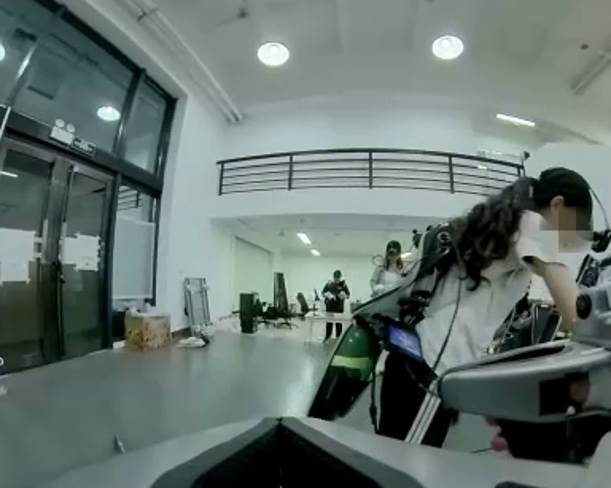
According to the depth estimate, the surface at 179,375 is 194 cm from the camera.
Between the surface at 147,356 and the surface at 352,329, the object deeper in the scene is the surface at 147,356.
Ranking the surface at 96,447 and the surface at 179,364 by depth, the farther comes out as the surface at 179,364.
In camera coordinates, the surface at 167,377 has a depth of 186 cm.
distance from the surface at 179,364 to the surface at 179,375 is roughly 34 cm
